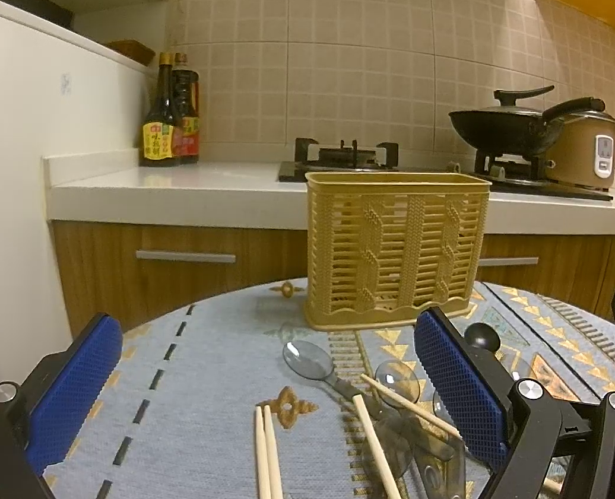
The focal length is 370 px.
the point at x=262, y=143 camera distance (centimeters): 98.6
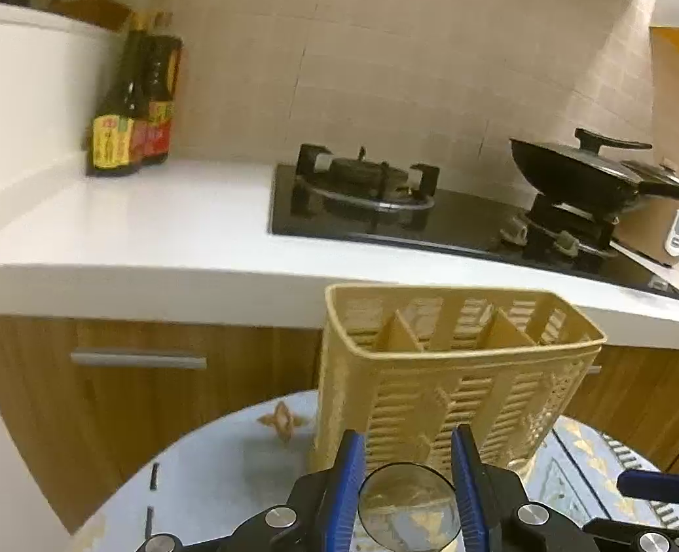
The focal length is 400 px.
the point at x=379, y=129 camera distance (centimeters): 84.1
